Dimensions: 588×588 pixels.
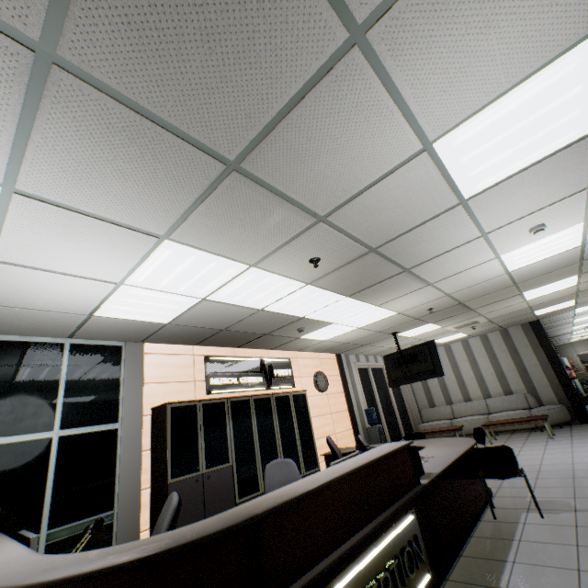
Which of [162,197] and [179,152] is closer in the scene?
[179,152]

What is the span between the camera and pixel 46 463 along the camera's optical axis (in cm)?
366

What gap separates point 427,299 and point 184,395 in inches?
192

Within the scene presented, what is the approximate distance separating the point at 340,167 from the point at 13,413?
15.5ft

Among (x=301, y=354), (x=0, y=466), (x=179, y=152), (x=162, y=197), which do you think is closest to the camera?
(x=179, y=152)

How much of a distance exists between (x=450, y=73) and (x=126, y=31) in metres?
1.68

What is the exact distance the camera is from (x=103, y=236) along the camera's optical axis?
242 cm

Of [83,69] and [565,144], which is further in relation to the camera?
[565,144]

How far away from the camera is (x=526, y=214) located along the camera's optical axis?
335cm

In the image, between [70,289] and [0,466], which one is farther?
[0,466]

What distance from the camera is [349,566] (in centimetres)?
207

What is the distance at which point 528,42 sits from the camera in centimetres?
160

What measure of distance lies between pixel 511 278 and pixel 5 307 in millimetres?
7501

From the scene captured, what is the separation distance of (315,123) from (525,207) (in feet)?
8.91

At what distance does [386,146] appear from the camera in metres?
2.08

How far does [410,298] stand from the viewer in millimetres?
5379

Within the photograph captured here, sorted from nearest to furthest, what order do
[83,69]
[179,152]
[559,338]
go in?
[83,69] < [179,152] < [559,338]

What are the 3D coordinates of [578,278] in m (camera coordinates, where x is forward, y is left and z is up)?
(6.25, -6.04, 0.32)

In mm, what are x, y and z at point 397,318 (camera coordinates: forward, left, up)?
(6562, -2307, -543)

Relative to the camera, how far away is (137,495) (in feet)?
13.7

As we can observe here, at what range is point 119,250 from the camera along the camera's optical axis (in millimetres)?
2625

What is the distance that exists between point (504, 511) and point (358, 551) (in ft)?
10.6

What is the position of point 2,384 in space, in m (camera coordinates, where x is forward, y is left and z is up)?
(3.65, 3.62, -1.12)
